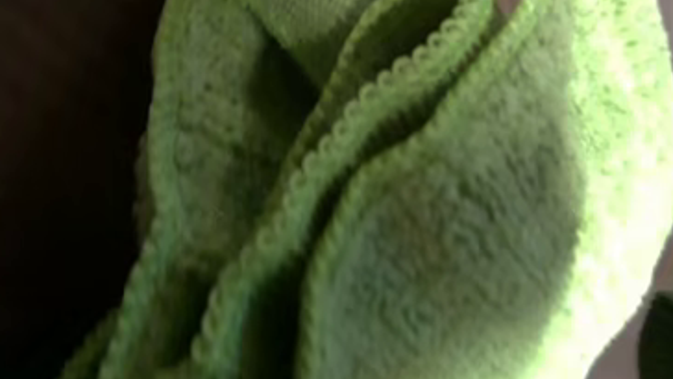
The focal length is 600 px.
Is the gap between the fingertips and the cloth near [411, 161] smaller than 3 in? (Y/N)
Y
